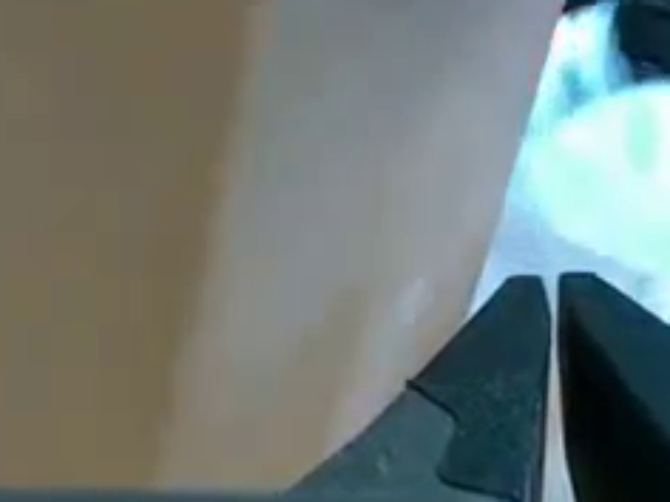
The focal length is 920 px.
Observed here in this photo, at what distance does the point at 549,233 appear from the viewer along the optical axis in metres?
0.529

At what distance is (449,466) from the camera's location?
2.49 inches

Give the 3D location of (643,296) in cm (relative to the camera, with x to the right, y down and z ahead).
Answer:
(16.8, 2.5, 48.7)

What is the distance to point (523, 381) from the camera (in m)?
0.076

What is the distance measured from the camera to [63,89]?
0.176m

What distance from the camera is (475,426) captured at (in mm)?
68

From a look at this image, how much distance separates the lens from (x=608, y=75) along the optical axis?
697 mm

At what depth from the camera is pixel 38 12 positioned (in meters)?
0.173

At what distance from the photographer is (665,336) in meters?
0.083

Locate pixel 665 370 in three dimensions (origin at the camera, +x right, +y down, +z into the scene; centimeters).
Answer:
(2.8, 1.0, 7.6)

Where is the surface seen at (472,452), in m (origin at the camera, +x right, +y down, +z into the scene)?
(0.010, 0.014, 0.065)

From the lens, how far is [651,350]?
0.080 m
